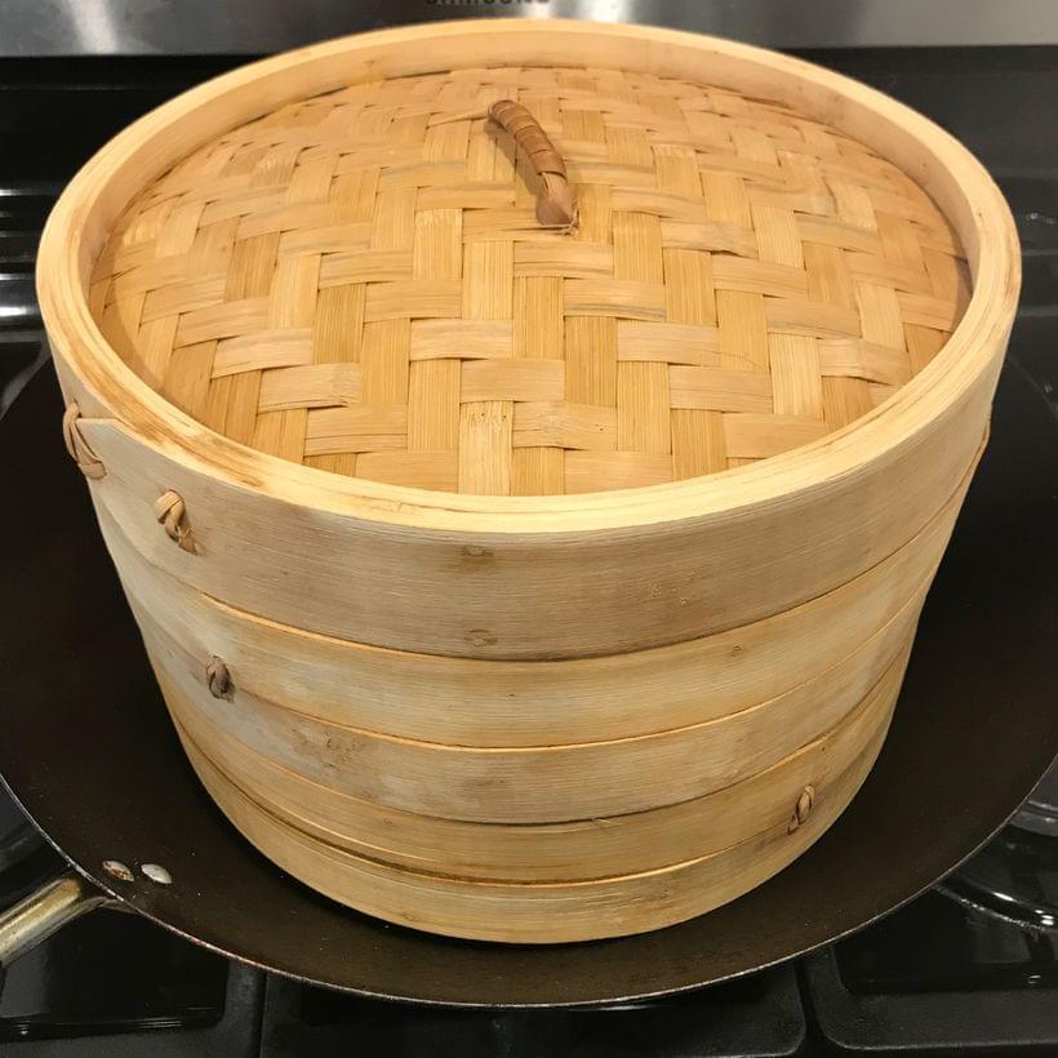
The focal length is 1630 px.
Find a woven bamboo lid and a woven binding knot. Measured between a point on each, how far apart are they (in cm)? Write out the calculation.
Woven bamboo lid: at (518, 312), depth ~ 42.6 cm
Woven binding knot: at (80, 444), depth ~ 42.7 cm
Gap in the image plane ~ 11.9 cm
Depth gap = 42.7 - 42.6 = 0.1 cm
Straight-line distance = sqrt(gap in the image plane**2 + depth gap**2) = sqrt(11.9**2 + 0.1**2) = 11.9 cm
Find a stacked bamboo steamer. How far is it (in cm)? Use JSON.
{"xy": [527, 454], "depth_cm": 40.4}
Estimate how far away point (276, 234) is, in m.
0.45
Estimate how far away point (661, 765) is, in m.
0.43
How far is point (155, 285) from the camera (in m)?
0.46
